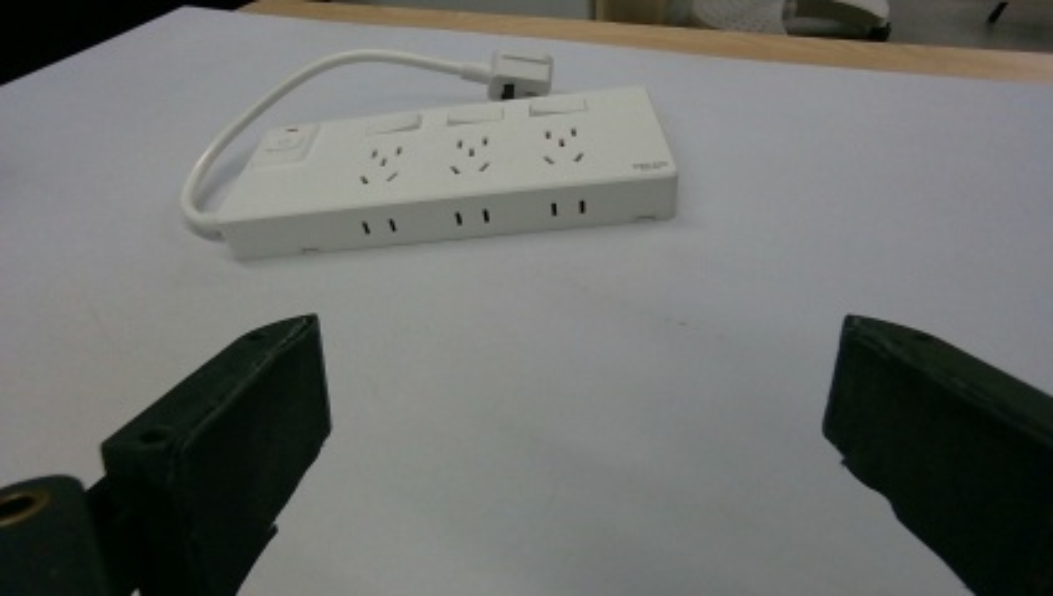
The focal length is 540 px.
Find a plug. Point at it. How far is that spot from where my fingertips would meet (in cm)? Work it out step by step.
Where the fingertips would meet: at (568, 329), depth ~ 11.2 cm
Plug: at (520, 68), depth ~ 30.5 cm
Forward = object depth - fingertip depth = 30.5 - 11.2 = 19.3 cm
Right of the fingertips ~ -1.2 cm
Down from the fingertips ~ -13.6 cm
Distance = sqrt(forward**2 + right**2 + down**2) = sqrt(19.3**2 + (-1.2)**2 + (-13.6)**2) = 23.6 cm
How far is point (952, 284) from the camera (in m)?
0.20
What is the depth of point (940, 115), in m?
0.28
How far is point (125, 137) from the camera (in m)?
0.38
